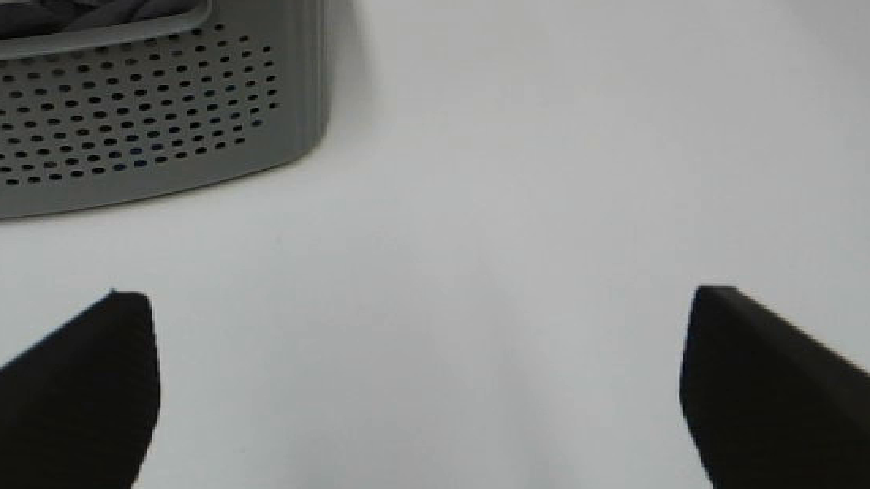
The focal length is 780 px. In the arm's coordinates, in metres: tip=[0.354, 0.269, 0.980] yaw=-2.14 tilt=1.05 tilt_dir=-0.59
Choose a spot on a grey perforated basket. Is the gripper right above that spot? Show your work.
Grey perforated basket: at (71, 119)
Going straight down, the gripper lands: below the picture
Offset right in the picture ~ -0.154 m
Offset up in the picture ~ 0.190 m
Picture right, in the arm's axes = (cos(yaw), sin(yaw)) = (cos(-2.14), sin(-2.14)) = (-0.539, -0.842)
Picture up, in the arm's axes = (-sin(yaw), cos(yaw)) = (0.842, -0.539)
Move = offset right * picture right + offset up * picture up = -0.154 * (-0.539, -0.842) + 0.190 * (0.842, -0.539) = (0.243, 0.027) m
New position = tip + move = (0.354, 0.269) + (0.243, 0.027) = (0.597, 0.296) m
Length of the move = sqrt(0.243**2 + 0.027**2) = 0.244 m
Lined up (within 0.02 m)? 0.244 >= 0.02, so no
